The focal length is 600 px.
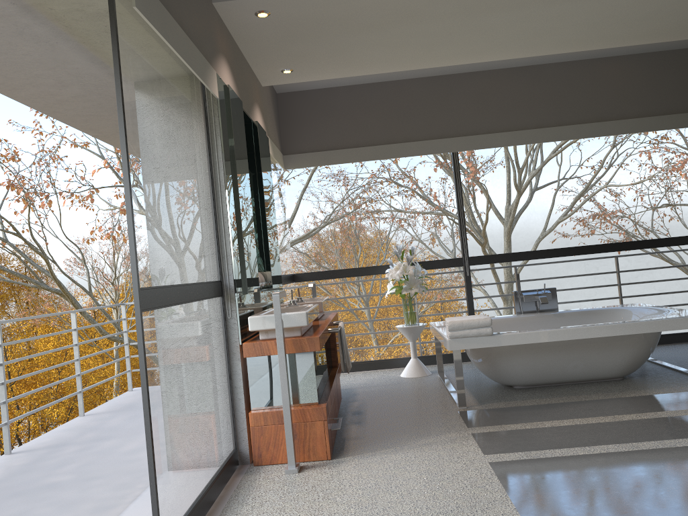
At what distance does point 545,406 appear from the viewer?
4129mm

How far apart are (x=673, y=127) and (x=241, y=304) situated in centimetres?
497

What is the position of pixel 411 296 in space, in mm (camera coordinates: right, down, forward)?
(631, 417, 5570)

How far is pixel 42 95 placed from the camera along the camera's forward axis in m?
3.64

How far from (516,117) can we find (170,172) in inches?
138

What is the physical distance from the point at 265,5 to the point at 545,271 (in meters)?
5.26

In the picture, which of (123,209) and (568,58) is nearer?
(568,58)

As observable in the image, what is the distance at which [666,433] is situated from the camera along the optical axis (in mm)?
3311

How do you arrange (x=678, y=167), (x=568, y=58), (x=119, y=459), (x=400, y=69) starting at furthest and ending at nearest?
(x=678, y=167) > (x=568, y=58) > (x=400, y=69) > (x=119, y=459)

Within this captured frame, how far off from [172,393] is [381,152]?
10.5ft

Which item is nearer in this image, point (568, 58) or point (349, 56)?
point (349, 56)

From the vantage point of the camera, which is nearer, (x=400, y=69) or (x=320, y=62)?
(x=320, y=62)

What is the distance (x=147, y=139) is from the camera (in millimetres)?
5177

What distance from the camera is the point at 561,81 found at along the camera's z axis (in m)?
6.17

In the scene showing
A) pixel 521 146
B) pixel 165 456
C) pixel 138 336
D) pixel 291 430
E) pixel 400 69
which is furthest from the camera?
pixel 521 146

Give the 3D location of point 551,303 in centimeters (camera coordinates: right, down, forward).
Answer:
(195, 48, 562)

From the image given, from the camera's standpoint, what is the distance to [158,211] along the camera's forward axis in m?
4.88

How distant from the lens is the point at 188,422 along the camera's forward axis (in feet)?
14.5

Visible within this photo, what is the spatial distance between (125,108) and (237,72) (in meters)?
1.76

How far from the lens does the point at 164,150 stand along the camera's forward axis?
5.29 metres

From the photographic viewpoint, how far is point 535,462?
3.05 m

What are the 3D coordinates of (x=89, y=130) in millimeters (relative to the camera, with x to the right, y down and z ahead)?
(-1924, -923, 4508)

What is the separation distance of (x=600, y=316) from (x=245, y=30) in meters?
3.84
